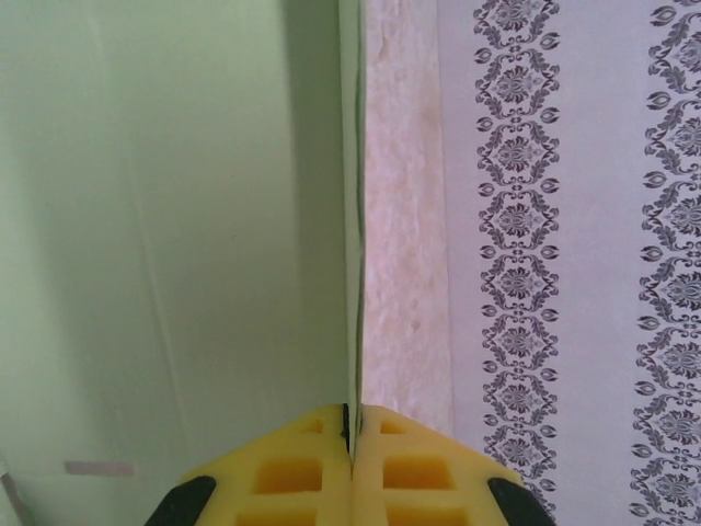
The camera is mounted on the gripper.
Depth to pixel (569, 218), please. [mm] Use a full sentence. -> Pixel (569, 218) appears at a camera distance of 376 millimetres.
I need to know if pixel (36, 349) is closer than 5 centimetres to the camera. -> No
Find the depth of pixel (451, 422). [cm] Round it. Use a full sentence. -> Pixel (451, 422) lies at roughly 47 centimetres from the camera.
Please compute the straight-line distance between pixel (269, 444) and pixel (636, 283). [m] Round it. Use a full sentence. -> The distance separating pixel (269, 444) and pixel (636, 283) is roughly 0.38 metres.
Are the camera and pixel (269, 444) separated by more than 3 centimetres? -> Yes
